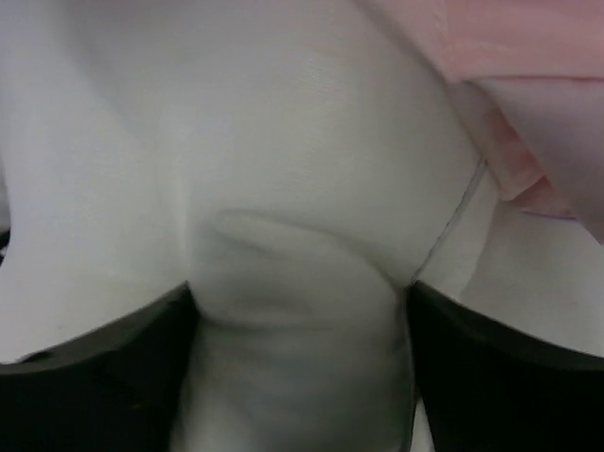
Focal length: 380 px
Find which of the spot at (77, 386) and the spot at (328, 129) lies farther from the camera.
the spot at (328, 129)
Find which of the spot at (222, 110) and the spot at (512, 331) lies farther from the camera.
the spot at (222, 110)
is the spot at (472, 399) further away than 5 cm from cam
yes
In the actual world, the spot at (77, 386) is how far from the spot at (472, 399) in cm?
8.4 cm
